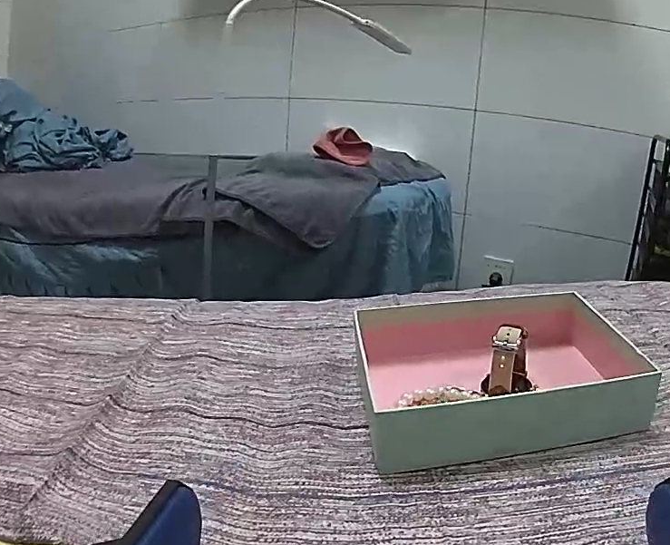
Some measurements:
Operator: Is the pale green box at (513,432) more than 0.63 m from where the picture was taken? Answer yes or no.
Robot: No.
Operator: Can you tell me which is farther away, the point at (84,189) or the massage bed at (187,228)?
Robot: The point at (84,189).
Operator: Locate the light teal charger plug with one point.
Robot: Not in frame.
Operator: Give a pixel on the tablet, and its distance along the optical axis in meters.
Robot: Tablet not visible.
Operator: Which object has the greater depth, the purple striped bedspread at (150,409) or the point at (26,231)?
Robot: The point at (26,231).
